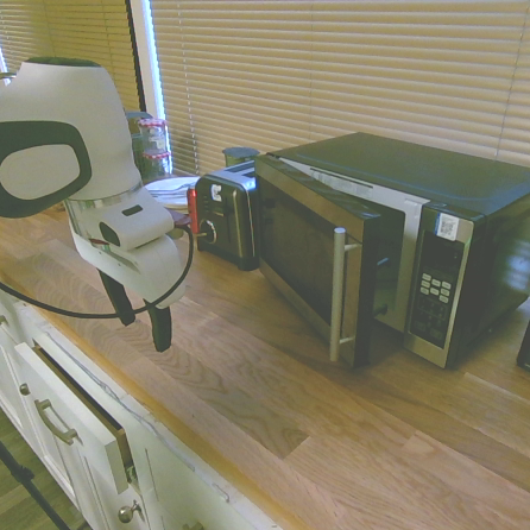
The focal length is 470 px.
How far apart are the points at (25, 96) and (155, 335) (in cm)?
29.8
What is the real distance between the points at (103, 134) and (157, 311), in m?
0.211
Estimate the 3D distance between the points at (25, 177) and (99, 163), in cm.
7.9
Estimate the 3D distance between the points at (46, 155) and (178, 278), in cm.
17.8
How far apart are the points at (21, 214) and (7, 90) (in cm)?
10.9
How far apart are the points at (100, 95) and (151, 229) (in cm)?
13.6
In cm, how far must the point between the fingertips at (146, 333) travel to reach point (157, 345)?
5.0
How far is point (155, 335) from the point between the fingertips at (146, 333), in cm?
5.7
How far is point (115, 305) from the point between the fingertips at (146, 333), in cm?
5.7
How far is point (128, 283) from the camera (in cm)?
55.3
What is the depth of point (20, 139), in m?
0.395
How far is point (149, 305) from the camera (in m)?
0.561
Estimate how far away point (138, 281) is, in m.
0.530
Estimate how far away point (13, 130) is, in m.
0.394
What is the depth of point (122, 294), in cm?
64.1
